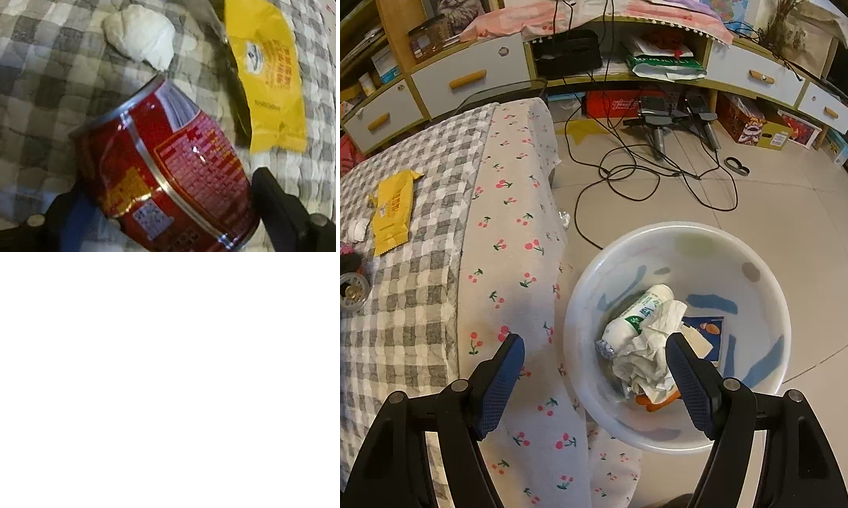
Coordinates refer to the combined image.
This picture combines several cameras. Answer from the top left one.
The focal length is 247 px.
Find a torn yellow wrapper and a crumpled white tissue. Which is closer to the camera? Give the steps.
Torn yellow wrapper: at (266, 64), depth ~ 15.3 cm
Crumpled white tissue: at (142, 35), depth ~ 12.7 cm
Compare the depths: 12.7 < 15.3
Answer: crumpled white tissue
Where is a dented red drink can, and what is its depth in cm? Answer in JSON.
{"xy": [178, 168], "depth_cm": 8.6}
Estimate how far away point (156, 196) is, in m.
0.083
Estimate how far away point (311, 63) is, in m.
0.198
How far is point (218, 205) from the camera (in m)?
0.087
